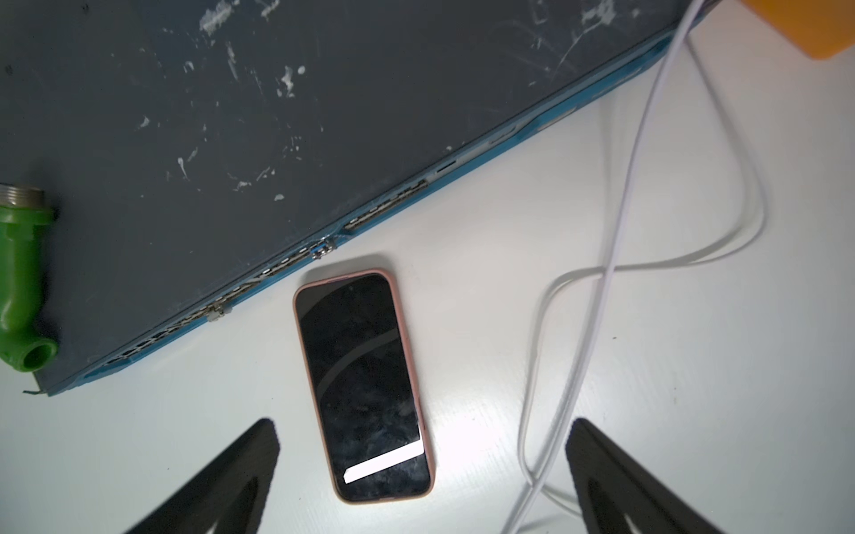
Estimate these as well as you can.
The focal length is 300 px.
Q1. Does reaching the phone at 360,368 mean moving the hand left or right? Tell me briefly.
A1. Left, as far as I can tell.

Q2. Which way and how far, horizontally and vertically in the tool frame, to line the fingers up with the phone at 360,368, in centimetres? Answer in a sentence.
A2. Move the gripper 4.3cm left and 6.7cm down.

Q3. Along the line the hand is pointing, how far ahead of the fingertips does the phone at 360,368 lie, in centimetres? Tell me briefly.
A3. Roughly 9.4cm.

